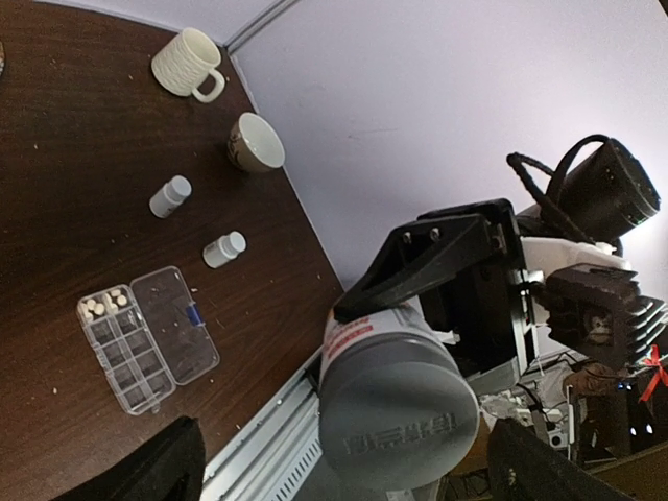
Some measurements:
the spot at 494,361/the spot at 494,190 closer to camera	the spot at 494,361
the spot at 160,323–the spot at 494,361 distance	348 millimeters
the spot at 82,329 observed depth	280 millimeters
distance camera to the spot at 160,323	361 millimeters
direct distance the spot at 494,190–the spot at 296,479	629 millimeters
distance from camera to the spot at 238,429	396 millimeters
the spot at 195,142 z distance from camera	528 millimeters
